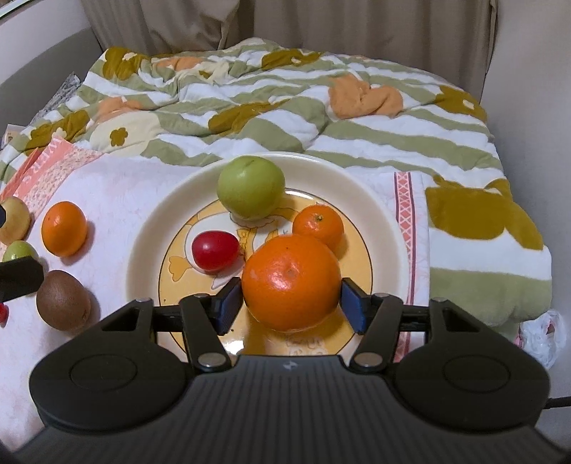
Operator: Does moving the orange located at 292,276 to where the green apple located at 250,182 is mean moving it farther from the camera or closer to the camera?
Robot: Farther
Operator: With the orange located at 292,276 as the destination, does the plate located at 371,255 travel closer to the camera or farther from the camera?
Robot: Closer
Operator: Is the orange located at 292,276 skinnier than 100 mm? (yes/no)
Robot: Yes
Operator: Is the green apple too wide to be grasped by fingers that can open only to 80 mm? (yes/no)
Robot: No
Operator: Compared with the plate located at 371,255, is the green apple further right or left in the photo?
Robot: Left
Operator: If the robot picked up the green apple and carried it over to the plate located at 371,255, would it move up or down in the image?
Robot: Down
